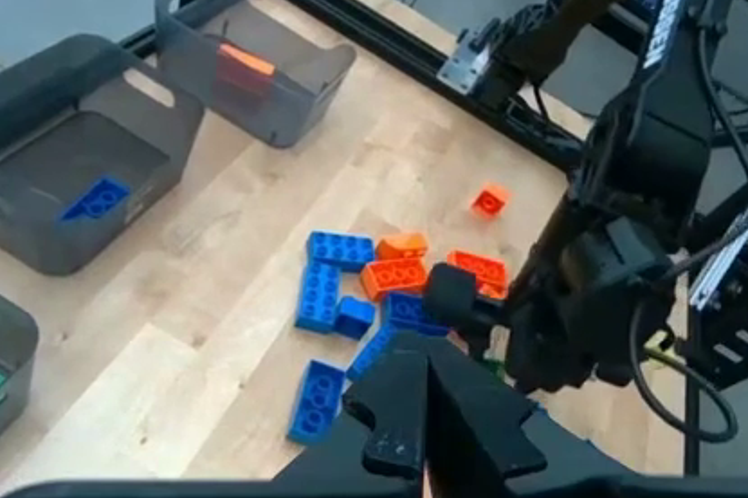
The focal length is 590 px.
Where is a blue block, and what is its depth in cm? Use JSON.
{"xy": [346, 251], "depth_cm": 57.6}
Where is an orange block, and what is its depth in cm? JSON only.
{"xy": [393, 273], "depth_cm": 57.8}
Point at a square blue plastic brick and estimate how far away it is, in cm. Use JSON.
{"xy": [321, 276], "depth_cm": 54.7}
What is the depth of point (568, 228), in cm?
42.0
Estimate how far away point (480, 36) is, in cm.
91.5
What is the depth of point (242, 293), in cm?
52.8
